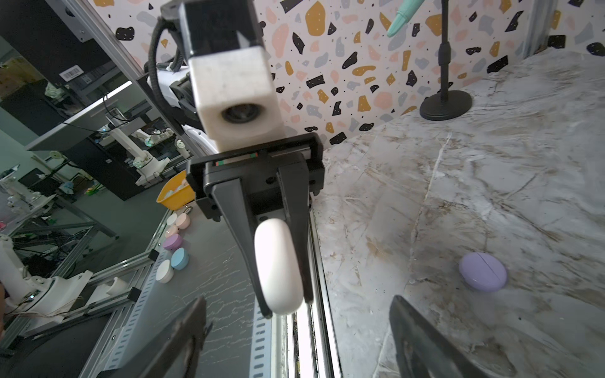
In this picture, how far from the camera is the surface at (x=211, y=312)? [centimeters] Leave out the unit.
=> 44.2
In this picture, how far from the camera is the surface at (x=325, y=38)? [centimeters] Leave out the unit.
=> 57.0
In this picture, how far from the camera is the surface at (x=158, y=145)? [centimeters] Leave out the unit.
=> 120.8
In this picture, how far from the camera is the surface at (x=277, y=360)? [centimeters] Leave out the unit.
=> 33.1
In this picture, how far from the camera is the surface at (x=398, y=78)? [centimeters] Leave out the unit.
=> 63.8
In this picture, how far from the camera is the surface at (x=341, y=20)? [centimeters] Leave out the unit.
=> 55.1
